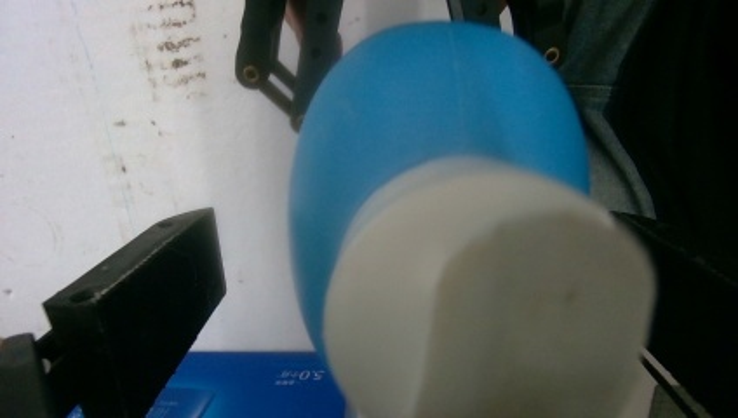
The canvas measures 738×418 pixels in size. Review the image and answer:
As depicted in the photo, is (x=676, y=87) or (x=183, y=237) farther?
(x=676, y=87)

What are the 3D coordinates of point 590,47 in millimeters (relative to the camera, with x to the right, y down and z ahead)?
(201, -146, 340)

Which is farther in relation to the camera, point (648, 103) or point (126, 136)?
point (648, 103)

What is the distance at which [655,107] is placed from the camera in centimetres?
31.1

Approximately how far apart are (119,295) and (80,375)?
1.3cm

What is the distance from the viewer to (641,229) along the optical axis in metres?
0.077

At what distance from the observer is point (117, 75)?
9.86 inches

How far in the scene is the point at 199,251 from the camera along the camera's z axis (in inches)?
3.45

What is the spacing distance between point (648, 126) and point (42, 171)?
0.476m

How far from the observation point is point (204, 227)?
0.090 meters

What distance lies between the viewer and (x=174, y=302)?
0.078 meters

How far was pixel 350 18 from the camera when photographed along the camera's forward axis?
23.7 centimetres

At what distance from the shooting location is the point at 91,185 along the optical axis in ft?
0.892

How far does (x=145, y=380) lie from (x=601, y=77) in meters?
0.399

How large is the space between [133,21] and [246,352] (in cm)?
25.2

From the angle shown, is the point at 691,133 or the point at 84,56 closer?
the point at 84,56

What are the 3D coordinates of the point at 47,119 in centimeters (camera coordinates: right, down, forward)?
(-22.3, -6.2, 25.9)

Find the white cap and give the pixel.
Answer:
(486, 295)
